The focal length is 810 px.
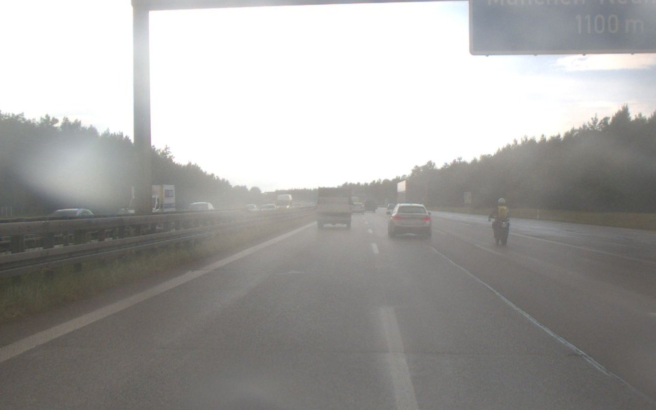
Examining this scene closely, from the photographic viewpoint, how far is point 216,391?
6.81 metres

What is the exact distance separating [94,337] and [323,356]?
111 inches

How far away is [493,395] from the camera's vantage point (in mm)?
6603

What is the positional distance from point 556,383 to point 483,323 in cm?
367

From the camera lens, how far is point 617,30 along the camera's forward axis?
21.9 metres

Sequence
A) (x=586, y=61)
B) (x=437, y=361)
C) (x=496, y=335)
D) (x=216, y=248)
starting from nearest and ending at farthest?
(x=437, y=361), (x=496, y=335), (x=586, y=61), (x=216, y=248)

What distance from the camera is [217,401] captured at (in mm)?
6429

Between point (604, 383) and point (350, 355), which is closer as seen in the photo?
point (604, 383)

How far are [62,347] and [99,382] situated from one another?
1855mm

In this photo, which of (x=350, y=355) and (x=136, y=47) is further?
(x=136, y=47)

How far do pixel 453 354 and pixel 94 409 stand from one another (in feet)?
12.5

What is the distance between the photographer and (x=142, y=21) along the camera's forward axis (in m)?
23.0

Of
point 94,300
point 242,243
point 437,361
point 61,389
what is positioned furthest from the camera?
point 242,243

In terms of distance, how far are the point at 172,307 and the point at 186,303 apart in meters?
0.33

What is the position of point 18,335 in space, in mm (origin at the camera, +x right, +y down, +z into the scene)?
(-3600, 1448, 9648)

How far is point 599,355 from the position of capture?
27.0 ft

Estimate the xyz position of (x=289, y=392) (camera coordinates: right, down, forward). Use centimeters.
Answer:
(-32, 149, 679)

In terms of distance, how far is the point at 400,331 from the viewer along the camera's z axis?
9.81 meters

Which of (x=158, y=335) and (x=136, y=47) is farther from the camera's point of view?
(x=136, y=47)

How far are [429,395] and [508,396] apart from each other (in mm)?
638

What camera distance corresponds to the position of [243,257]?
23.1 metres

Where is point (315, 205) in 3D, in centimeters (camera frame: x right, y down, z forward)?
(-67, 0, 4533)

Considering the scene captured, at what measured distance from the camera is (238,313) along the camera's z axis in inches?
454
